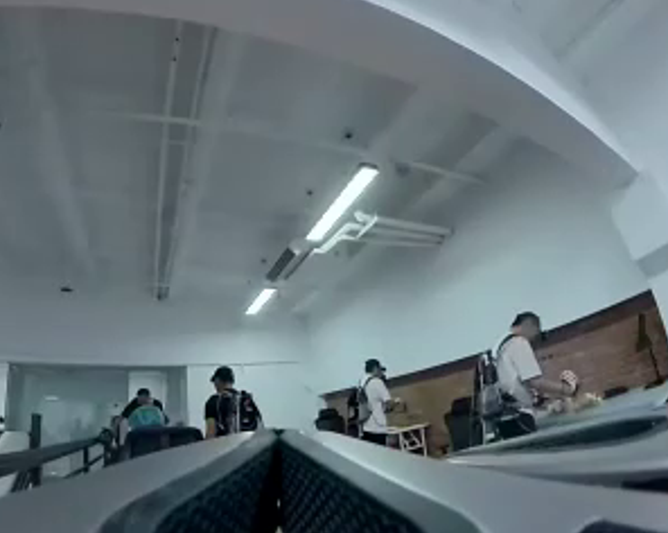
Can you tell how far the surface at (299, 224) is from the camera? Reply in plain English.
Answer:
In this image, the depth of the surface at (299, 224) is roughly 13.8 feet.
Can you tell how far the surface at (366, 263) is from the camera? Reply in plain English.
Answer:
In this image, the depth of the surface at (366, 263) is roughly 16.3 feet.
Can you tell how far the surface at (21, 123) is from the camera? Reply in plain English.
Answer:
In this image, the depth of the surface at (21, 123) is roughly 6.7 feet.
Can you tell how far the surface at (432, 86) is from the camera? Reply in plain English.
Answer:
In this image, the depth of the surface at (432, 86) is roughly 3.8 feet.
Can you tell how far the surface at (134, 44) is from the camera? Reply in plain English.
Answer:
In this image, the depth of the surface at (134, 44) is roughly 6.1 feet.
